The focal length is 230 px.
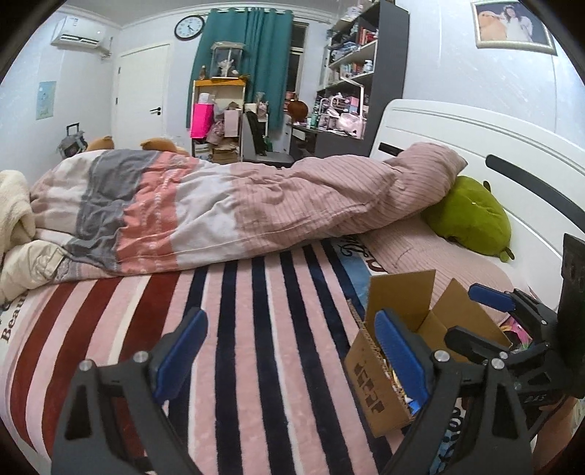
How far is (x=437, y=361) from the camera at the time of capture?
6.8 cm

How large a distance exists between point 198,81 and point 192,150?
866 millimetres

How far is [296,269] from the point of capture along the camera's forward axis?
21.33 inches

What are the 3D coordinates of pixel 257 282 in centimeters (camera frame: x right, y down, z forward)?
(-7.6, 7.7, 48.9)

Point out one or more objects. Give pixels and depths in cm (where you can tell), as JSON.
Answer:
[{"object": "rumpled quilt", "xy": [219, 205], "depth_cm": 50.9}, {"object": "box", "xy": [380, 384], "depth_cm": 22.1}, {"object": "white headboard", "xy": [475, 146]}, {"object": "green plush", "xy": [472, 216], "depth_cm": 49.7}]

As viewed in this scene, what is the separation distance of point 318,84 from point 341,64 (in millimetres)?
704

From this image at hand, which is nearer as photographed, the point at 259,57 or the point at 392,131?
the point at 392,131

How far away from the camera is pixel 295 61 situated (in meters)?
2.12

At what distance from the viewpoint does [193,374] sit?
0.28m

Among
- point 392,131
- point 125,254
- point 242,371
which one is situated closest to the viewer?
point 242,371

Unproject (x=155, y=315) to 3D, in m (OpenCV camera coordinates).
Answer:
(-0.260, 0.129, 0.357)

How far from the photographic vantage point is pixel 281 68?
203.7cm

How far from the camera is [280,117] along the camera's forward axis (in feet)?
7.90

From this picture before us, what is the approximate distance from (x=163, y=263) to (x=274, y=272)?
26.3 cm

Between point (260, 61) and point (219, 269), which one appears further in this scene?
point (260, 61)

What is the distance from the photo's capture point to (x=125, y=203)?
1.468ft

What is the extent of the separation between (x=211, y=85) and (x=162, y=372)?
2819 mm

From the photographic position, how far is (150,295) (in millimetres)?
394
